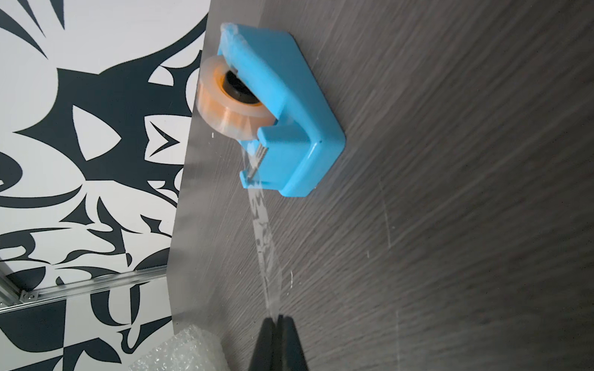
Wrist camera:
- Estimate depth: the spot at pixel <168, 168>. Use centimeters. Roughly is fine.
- around 54 cm
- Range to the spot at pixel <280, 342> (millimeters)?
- around 85 mm
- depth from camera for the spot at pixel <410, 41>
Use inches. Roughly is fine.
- around 4 in
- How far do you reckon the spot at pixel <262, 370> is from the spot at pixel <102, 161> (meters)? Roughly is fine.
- around 0.55 m
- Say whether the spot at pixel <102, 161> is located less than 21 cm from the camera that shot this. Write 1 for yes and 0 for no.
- 0
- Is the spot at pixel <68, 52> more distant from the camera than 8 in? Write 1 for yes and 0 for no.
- 1
